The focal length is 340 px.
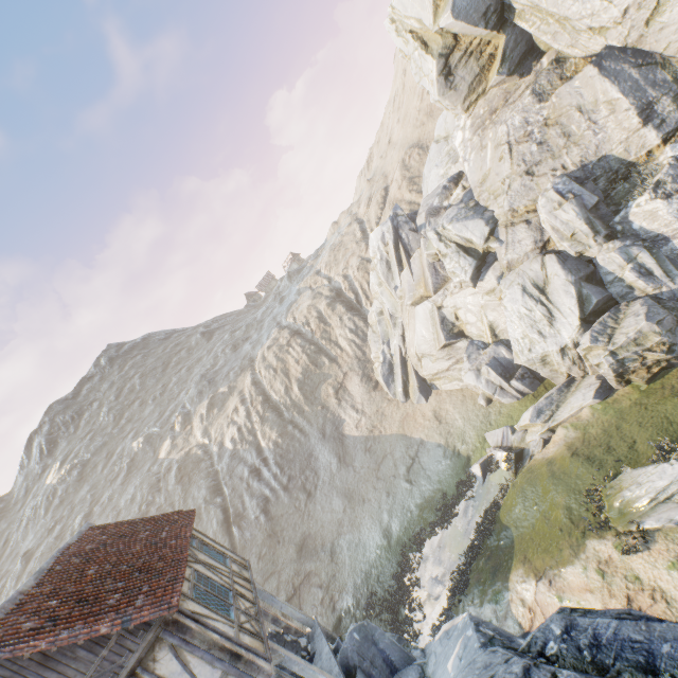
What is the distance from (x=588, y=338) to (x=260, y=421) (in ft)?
114

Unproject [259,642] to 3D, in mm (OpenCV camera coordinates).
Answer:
(-2122, 8051, 8992)

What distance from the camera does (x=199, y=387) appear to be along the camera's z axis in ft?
203

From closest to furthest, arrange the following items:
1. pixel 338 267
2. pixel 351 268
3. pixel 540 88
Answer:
1. pixel 540 88
2. pixel 351 268
3. pixel 338 267

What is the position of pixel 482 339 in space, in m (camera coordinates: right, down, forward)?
(9.84, 0.04, 23.23)

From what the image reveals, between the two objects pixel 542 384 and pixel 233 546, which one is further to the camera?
pixel 233 546

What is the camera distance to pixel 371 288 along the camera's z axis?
122 ft

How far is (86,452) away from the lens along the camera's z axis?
240ft

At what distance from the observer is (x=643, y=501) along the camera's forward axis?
11.1 meters

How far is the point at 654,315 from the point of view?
13.5 m

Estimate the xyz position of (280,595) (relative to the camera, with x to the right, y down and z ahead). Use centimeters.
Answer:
(-438, 1912, 2523)

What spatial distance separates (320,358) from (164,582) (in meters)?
33.3

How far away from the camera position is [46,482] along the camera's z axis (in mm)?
75375

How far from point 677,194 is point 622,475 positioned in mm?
12015

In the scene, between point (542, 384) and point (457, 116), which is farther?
point (457, 116)

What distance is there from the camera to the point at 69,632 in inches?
275

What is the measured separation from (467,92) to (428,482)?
25942 millimetres

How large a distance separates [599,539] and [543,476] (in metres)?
3.82

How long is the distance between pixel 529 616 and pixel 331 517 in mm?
17660

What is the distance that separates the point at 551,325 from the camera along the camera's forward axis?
1788 centimetres

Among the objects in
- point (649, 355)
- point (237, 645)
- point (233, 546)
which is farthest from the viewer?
point (233, 546)

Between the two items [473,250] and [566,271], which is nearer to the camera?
[566,271]

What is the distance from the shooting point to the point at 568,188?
17.0 metres
